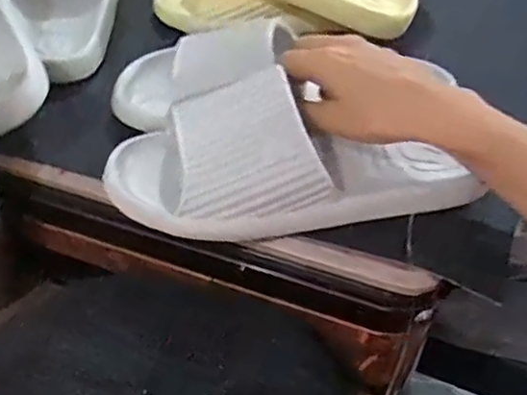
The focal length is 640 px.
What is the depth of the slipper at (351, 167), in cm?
44.1
